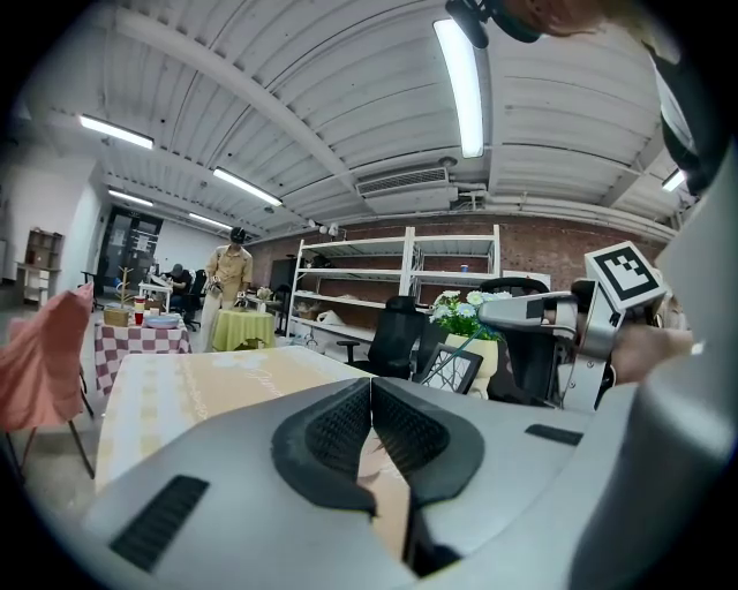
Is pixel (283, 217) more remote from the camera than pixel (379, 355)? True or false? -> True
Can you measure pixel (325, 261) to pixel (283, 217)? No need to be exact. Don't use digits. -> Two hundred twelve centimetres
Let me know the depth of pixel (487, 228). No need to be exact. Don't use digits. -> Two hundred twelve centimetres
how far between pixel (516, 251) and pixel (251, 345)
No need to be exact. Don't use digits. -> Three hundred forty-one centimetres
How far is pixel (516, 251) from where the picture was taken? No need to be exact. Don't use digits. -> One hundred ninety-one centimetres
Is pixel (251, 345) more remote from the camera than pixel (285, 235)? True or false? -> False
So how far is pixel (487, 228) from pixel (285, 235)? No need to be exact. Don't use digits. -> Four hundred thirty centimetres
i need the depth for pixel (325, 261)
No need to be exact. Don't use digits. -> Two hundred eighty centimetres
